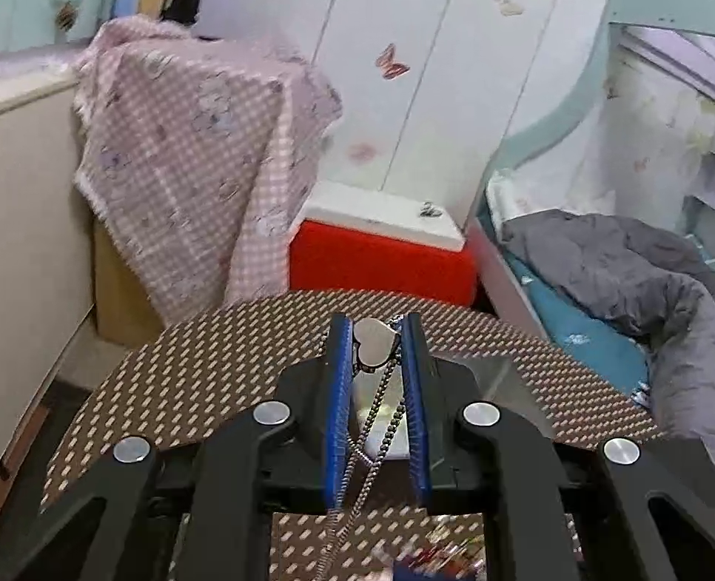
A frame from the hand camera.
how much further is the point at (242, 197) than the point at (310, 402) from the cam 0.861 m.
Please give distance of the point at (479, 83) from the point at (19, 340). 1.646 m.
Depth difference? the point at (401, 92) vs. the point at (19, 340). 0.775 m.
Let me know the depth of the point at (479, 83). 1.529 m.
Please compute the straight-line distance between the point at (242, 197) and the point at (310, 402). 0.919 m.
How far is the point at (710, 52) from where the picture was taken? 1.076 m.
